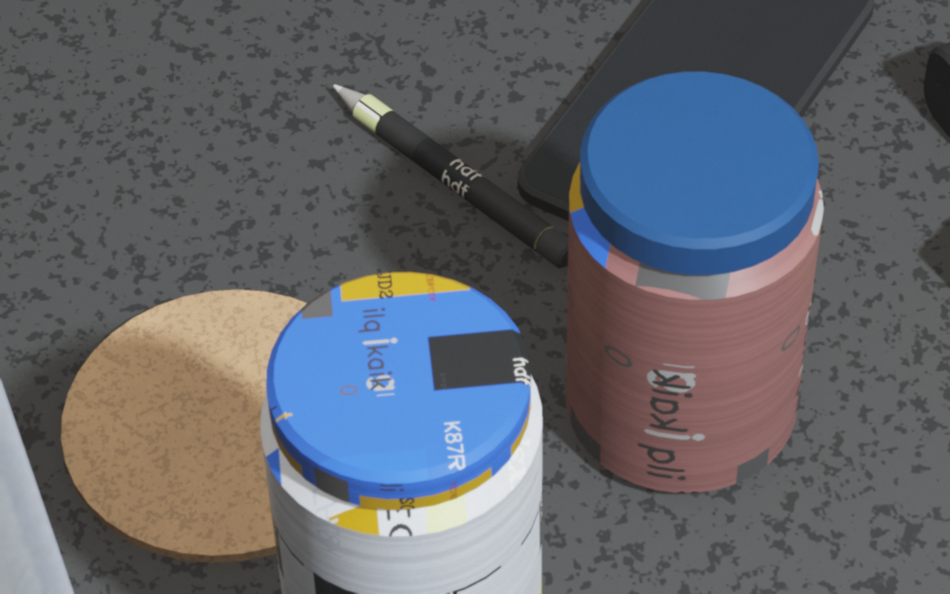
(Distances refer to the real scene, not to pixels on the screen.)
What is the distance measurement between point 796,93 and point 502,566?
11.05 inches

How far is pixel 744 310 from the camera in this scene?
72.5cm

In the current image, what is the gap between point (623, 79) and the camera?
35.12 inches

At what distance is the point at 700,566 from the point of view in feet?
2.559

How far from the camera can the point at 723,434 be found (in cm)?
76.8

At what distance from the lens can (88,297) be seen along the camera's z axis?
847 mm

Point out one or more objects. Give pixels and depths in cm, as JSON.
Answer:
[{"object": "coaster", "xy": [179, 426], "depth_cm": 81.0}, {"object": "pen", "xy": [459, 177], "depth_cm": 86.5}]

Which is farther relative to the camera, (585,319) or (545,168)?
(545,168)

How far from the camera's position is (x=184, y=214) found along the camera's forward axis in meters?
0.868

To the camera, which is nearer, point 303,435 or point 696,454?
point 303,435

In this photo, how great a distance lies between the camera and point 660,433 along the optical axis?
76.8 cm

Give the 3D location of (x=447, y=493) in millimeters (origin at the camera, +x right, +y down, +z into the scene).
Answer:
(-6, 46, 628)

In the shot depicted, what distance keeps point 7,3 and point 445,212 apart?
183mm

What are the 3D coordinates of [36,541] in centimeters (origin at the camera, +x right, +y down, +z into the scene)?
(-6.8, 3.8, 41.4)

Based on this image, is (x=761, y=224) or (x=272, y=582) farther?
(x=272, y=582)

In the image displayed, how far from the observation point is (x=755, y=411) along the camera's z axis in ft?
2.514

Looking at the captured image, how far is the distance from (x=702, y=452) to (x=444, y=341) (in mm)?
152

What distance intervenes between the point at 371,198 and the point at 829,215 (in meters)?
0.150
